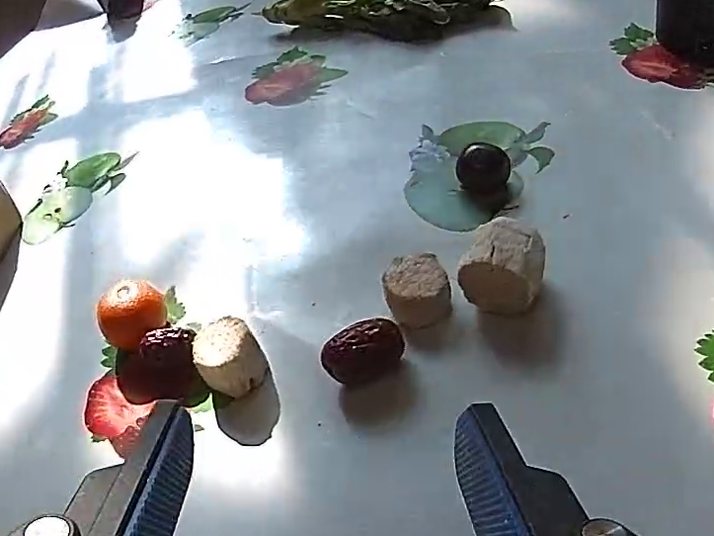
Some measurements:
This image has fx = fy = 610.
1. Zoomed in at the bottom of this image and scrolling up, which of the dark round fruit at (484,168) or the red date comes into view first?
the red date
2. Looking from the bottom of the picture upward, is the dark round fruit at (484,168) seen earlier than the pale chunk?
no
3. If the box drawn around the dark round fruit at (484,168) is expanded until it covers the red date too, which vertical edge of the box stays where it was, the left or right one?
right
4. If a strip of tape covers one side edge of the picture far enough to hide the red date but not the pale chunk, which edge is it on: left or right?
right
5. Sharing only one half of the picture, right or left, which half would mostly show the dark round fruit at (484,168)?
right
